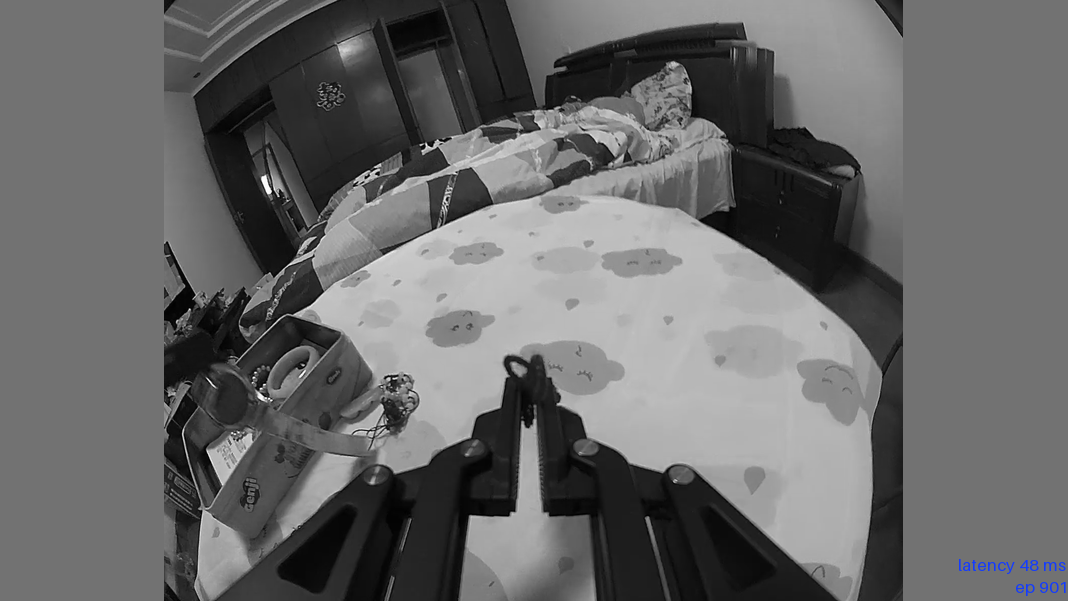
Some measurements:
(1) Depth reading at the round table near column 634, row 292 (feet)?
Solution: 0.8
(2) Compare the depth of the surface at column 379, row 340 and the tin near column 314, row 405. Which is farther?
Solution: surface at column 379, row 340
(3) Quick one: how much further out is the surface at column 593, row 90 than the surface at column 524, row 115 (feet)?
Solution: 1.3
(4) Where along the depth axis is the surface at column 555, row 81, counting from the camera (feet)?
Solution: 7.2
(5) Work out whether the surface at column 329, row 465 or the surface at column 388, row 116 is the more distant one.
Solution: surface at column 388, row 116
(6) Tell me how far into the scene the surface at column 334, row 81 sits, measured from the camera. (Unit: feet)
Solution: 6.6
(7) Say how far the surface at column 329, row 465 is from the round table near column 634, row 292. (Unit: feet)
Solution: 0.9
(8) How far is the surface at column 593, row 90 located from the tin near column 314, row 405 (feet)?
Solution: 7.6
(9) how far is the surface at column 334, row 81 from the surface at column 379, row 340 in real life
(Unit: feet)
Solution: 11.0
